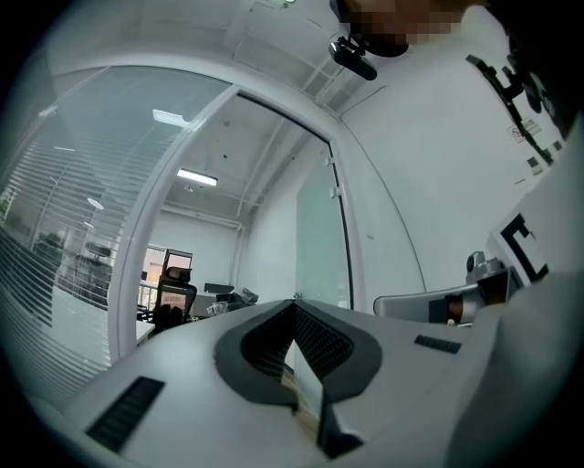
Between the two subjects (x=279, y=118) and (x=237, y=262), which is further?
(x=237, y=262)

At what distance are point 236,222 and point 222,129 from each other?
8.537 ft

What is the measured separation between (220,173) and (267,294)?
312.7cm

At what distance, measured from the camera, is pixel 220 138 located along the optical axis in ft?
7.53

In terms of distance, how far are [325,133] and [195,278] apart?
14.174 feet

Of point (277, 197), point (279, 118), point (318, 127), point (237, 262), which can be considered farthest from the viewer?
point (237, 262)

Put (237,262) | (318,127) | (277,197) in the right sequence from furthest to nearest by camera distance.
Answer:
(237,262)
(277,197)
(318,127)

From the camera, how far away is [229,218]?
4.03 m

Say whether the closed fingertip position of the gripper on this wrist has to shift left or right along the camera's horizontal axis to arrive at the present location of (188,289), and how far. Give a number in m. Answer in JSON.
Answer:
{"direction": "left", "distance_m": 1.149}

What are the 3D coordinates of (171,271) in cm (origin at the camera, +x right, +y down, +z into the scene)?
(-139.3, 43.7, 126.5)

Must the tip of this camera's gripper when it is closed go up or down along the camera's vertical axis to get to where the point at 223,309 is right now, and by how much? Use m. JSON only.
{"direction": "down", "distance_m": 1.181}

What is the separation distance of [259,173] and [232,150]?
817 millimetres

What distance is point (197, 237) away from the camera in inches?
143.26

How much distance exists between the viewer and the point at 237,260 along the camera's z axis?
160.00 inches

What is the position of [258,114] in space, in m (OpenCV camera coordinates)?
(-0.568, -2.030, 1.890)

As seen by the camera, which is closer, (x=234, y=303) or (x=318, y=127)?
(x=318, y=127)

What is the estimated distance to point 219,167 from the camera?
3.01 metres

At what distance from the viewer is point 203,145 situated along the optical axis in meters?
2.41

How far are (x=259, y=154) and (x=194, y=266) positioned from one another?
3.40 m

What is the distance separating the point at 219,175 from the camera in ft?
10.72

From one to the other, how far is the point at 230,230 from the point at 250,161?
2297 millimetres

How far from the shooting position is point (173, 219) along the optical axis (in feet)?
11.01

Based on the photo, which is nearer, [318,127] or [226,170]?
[318,127]

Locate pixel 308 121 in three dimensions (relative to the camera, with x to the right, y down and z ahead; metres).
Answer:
(0.154, -1.037, 1.059)

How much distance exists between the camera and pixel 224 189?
374.9cm

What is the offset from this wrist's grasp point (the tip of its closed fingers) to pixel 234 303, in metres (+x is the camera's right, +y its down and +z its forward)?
(-0.976, 1.116, 1.997)

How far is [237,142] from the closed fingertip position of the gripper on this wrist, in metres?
3.19
